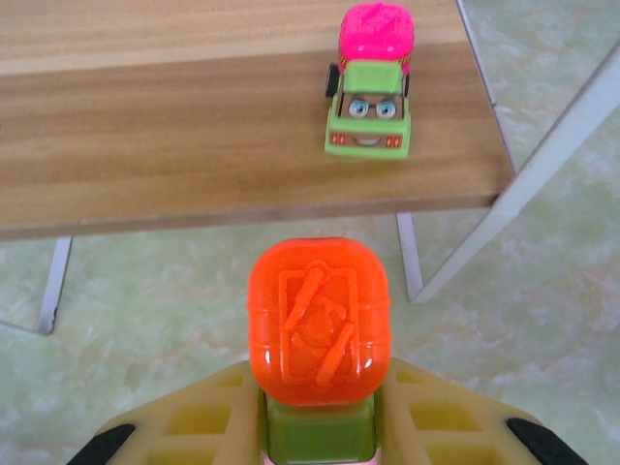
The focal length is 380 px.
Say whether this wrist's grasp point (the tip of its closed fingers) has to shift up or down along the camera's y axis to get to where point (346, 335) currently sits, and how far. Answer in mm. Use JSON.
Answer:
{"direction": "up", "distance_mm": 18}

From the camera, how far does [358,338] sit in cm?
6.8

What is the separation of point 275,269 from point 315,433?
0.108 feet

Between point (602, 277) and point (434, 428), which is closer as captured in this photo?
point (434, 428)

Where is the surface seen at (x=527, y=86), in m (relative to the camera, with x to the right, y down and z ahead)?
(0.210, -0.143, 0.365)

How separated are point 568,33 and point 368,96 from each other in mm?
403

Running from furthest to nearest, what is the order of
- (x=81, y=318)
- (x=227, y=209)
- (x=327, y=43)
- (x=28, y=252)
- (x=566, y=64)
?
1. (x=566, y=64)
2. (x=28, y=252)
3. (x=81, y=318)
4. (x=327, y=43)
5. (x=227, y=209)

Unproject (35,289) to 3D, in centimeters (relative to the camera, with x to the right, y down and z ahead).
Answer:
(-22.0, 4.4, 29.6)

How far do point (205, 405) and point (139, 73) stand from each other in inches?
6.01

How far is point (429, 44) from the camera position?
168 millimetres

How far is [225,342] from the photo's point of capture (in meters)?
0.275

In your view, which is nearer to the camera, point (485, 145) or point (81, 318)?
point (485, 145)

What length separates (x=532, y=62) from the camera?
0.377 meters

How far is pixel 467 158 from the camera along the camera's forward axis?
0.142 m

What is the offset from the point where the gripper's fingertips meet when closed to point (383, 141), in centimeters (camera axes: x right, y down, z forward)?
(2.3, -6.8, 3.8)

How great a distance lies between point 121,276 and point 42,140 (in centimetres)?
16.8

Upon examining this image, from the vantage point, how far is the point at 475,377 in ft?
0.855

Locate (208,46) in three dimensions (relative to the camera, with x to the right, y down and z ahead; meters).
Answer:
(-0.048, -0.086, 0.172)

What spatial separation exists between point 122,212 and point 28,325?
0.729 feet

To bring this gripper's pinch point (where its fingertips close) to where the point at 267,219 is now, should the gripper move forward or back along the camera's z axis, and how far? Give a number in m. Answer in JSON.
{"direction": "forward", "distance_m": 0.049}

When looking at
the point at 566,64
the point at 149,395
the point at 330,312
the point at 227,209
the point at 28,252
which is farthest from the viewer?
the point at 566,64

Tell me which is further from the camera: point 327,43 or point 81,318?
point 81,318

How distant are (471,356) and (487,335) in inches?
0.79

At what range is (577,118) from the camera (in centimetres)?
9.6

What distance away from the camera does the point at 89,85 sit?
16.5 centimetres

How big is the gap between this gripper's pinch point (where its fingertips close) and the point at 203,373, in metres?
0.202

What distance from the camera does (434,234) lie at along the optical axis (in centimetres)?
30.5
